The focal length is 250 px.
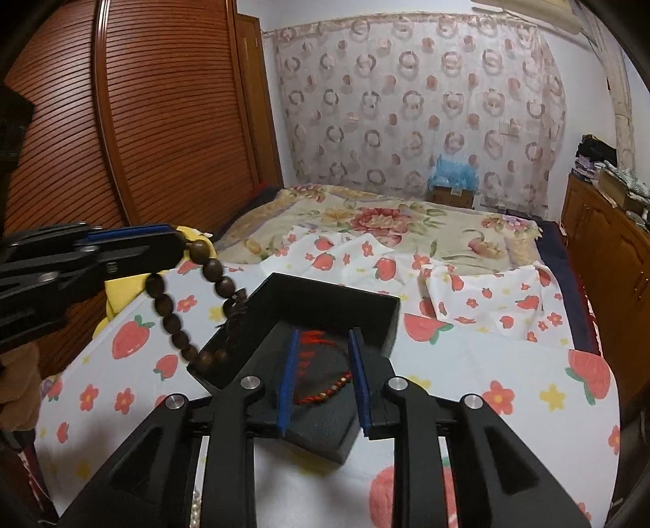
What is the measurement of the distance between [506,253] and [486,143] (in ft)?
3.735

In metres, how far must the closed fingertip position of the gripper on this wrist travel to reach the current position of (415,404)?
0.069

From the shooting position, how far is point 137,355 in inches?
9.53

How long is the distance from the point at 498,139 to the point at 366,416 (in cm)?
199.8

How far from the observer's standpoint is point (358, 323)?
0.223m

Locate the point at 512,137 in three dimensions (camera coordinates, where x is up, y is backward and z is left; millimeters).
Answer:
(968, -1196, -1337)

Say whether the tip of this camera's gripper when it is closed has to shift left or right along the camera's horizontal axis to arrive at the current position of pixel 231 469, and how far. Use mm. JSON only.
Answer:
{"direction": "left", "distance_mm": 23}

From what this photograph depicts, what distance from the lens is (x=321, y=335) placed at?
24.4 cm

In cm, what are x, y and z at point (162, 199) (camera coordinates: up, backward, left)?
(28.6, -78.5, 61.8)

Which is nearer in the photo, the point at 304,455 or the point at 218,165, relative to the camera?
the point at 304,455

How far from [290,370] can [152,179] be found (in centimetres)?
96.6

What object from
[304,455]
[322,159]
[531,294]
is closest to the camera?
[304,455]

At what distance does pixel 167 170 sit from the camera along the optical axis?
77.2 cm

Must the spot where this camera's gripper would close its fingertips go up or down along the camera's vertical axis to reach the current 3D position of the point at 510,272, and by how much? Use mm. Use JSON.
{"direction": "up", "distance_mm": 43}

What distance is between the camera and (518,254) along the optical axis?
2.467 ft

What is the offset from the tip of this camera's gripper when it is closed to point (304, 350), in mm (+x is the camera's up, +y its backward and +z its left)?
(-37, -103, 19)

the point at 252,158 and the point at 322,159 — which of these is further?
the point at 322,159

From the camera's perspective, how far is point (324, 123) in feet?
5.896

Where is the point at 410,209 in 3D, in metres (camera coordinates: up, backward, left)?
(0.306, -1.106, -0.406)

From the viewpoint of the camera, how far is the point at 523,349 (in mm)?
186

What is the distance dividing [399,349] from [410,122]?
1.857 meters

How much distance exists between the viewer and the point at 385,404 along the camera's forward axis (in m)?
0.071

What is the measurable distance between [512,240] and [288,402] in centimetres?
112.4

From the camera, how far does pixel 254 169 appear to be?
1205mm

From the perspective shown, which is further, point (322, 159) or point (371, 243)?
point (322, 159)

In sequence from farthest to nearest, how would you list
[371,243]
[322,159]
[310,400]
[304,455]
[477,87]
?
[322,159]
[477,87]
[371,243]
[310,400]
[304,455]

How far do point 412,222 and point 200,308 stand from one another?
0.940m
